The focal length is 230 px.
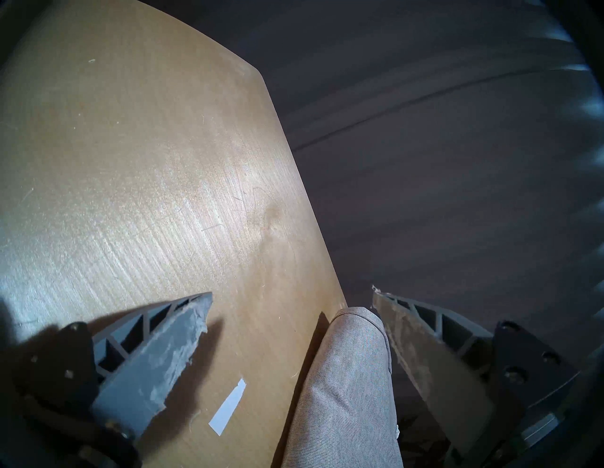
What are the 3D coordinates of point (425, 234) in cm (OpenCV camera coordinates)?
(52.2, 0.6, 89.9)

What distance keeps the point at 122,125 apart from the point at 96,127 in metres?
0.021

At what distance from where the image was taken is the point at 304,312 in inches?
11.96

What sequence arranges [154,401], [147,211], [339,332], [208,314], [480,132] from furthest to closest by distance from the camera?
[480,132] > [339,332] > [208,314] > [147,211] > [154,401]

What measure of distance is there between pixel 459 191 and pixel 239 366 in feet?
3.174

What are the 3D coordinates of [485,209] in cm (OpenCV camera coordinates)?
(73.3, -9.1, 80.4)

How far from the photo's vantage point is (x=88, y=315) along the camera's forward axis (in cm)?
9.3

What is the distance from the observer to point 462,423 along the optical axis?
51 millimetres

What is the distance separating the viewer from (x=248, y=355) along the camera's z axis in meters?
0.187

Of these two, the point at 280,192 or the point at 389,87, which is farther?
the point at 389,87

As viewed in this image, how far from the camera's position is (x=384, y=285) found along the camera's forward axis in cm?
100.8

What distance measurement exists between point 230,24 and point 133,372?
1.287 metres

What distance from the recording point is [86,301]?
94 mm

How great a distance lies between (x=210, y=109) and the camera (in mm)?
233

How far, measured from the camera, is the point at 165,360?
72 millimetres

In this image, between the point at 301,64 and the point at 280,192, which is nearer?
the point at 280,192

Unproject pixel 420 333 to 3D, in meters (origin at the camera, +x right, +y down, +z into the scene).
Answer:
(0.044, 0.036, 0.076)

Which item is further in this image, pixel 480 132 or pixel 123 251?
pixel 480 132

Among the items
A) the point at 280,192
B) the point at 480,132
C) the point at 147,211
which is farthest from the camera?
the point at 480,132

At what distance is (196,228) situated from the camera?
0.574 feet

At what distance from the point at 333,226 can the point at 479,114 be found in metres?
0.712

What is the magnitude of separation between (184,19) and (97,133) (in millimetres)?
1355

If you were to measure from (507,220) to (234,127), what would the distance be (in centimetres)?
104.8
